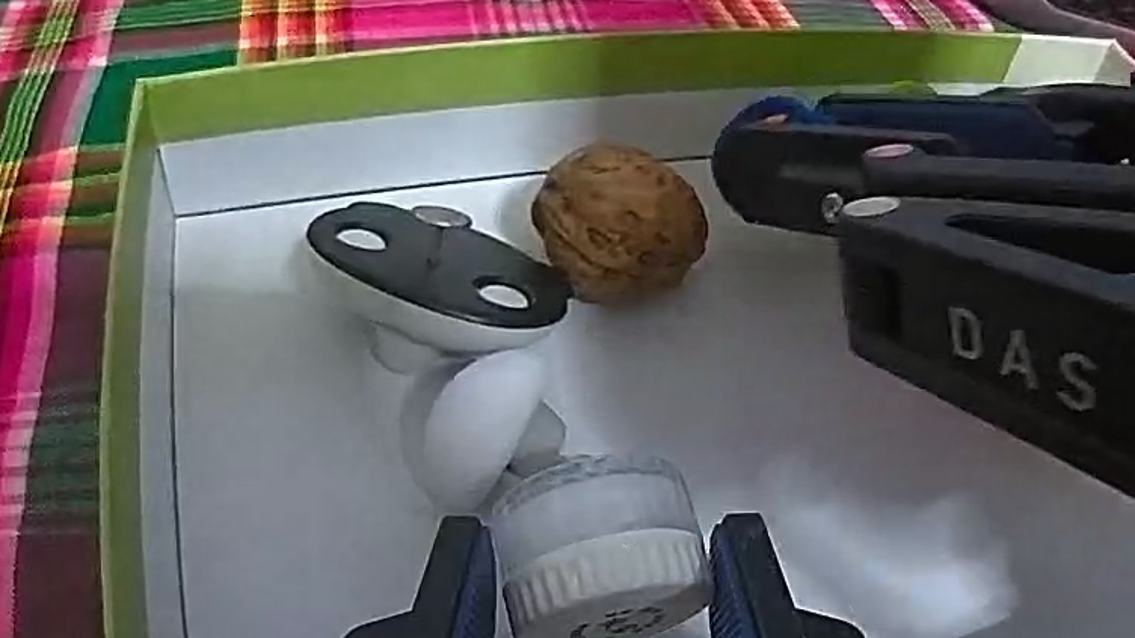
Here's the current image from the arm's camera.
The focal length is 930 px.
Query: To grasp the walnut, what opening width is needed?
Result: approximately 28mm
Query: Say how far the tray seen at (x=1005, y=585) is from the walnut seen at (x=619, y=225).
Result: approximately 94mm
